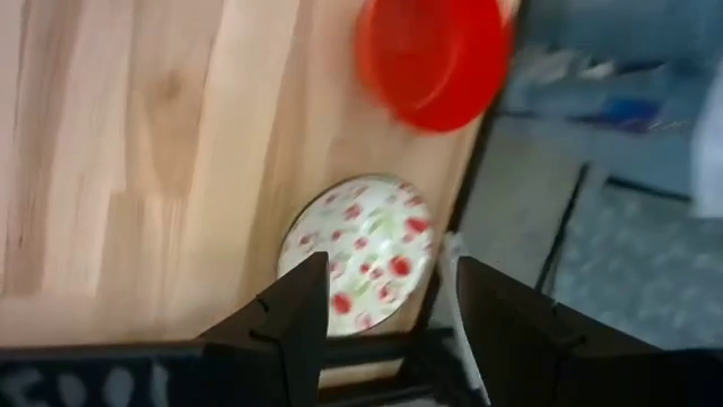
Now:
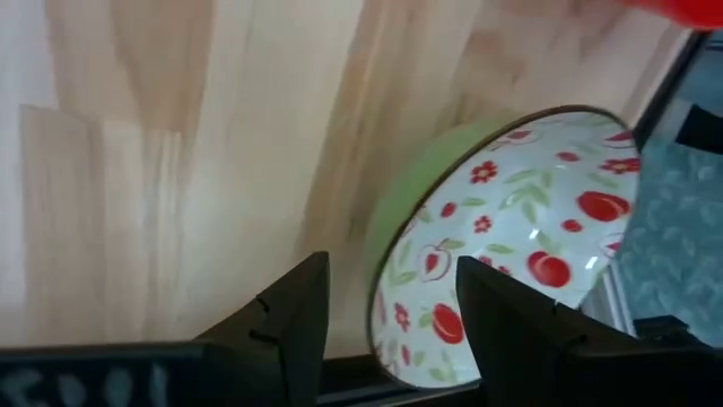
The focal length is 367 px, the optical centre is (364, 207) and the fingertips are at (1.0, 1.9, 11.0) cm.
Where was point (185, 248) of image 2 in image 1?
[180, 268]
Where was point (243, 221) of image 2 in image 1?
[213, 250]
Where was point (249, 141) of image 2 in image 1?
[216, 204]
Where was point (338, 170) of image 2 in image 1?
[266, 217]
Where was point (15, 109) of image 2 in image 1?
[108, 193]
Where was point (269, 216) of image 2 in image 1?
[228, 247]
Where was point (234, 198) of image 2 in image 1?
[208, 237]
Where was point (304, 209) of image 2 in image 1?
[247, 240]
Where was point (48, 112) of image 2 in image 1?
[121, 194]
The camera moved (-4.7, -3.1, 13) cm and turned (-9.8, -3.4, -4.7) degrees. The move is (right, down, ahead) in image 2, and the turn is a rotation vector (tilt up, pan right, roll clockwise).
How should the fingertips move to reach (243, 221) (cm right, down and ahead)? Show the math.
Same point in image 1: (213, 250)
Lens distortion: small
Without the rotation = (213, 250) rotated by (9.8, 3.4, 4.7) degrees = (238, 175)
Disparity in y = 175 - 221 = -46 px
Pixels from centre = 175 - 207 = -32 px
Depth = (focal length · move down - pixels from centre · move ahead) / disparity = (367 · (-3.1) - (-32) · 13) / (-46) = (-1137.7 - (-416)) / (-46) = -721.7 / (-46) = 15.7 cm
Right of the camera = (x - centre x) · depth / focal length = (243 - 364) · 15.7 / 367 = -5.2 cm
Down from the camera = (y - centre y) · depth / focal length = (221 - 207) · 15.7 / 367 = 0.6 cm
Offset = (right, down, depth) - fingertips = (-5.2, 0.6, 15.7) - (1.0, 1.9, 11.0) = (-6.2, -1.3, 4.7) cm
Between the fingers? no
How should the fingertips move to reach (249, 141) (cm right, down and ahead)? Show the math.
Same point in image 1: (216, 204)
Lens distortion: small
Without the rotation = (216, 204) rotated by (9.8, 3.4, 4.7) degrees = (242, 130)
Disparity in y = 130 - 141 = -11 px
Pixels from centre = 130 - 207 = -77 px
Depth = (focal length · move down - pixels from centre · move ahead) / disparity = (367 · (-3.1) - (-77) · 13) / (-11) = (-1137.7 - (-1001)) / (-11) = -136.7 / (-11) = 12.4 cm
Right of the camera = (x - centre x) · depth / focal length = (249 - 364) · 12.4 / 367 = -3.9 cm
Down from the camera = (y - centre y) · depth / focal length = (141 - 207) · 12.4 / 367 = -2.2 cm
Offset = (right, down, depth) - fingertips = (-3.9, -2.2, 12.4) - (1.0, 1.9, 11.0) = (-4.9, -4.1, 1.4) cm
Between the fingers? no
